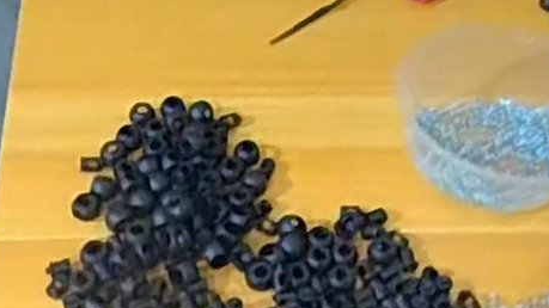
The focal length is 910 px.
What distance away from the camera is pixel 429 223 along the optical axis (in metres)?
0.573

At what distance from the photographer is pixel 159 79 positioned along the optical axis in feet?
2.131

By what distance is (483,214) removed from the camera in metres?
0.581

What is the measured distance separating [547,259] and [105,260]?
0.876 feet

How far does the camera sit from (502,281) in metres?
0.549

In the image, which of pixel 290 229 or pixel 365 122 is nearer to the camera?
pixel 290 229

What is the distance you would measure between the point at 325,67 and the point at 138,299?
24.4 cm

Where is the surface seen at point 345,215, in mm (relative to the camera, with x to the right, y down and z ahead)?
(44, 39, 573)

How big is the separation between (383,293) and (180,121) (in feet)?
0.589

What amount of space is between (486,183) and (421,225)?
5.8cm

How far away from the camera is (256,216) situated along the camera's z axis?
0.562 metres

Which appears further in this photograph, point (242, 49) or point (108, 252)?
point (242, 49)

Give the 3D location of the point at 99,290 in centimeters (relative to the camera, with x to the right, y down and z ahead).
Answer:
(-10.0, 7.9, 51.9)

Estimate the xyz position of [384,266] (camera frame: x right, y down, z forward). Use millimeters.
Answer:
(66, 68, 548)

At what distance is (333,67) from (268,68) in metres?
0.048

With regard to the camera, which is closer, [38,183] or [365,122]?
[38,183]

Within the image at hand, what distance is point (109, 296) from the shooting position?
51.7 centimetres

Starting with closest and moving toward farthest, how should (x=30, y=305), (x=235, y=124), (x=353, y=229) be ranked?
(x=30, y=305) < (x=353, y=229) < (x=235, y=124)

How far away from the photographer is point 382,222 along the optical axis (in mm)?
573

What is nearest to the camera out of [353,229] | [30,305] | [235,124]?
[30,305]

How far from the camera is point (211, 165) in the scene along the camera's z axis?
58.3 centimetres

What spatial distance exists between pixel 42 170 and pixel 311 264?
0.184 meters

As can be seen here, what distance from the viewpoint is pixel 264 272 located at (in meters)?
0.533
